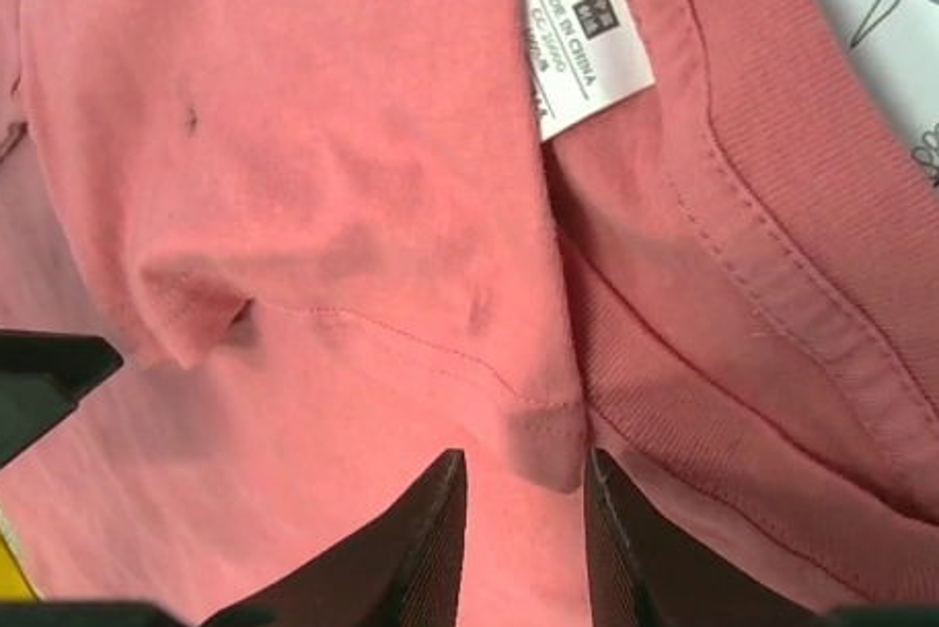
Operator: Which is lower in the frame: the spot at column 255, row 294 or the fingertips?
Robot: the fingertips
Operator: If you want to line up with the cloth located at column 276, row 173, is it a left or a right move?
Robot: left
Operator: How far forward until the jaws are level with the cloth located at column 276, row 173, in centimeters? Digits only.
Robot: 6.6
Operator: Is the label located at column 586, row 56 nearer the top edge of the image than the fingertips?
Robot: yes
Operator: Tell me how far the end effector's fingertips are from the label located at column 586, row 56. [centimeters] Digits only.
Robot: 7.2
